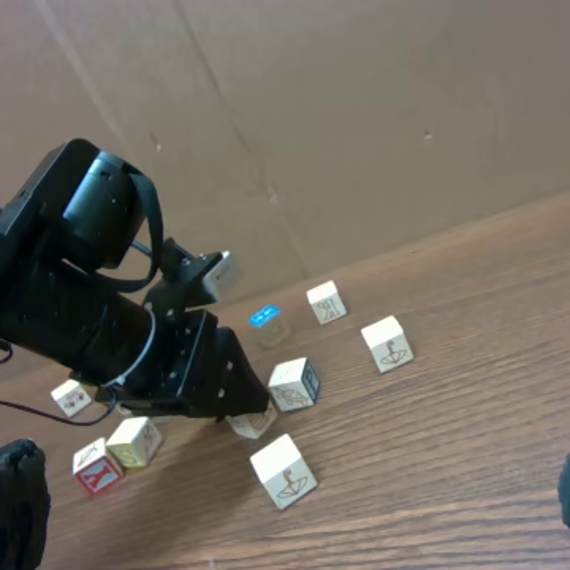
What distance along the pointing axis separates the jaws from the pale block at 287,480? In centimeters, please. Round it. Digits only. 18
Does the pale block at 287,480 sit on the left-hand side of the gripper in this picture? yes
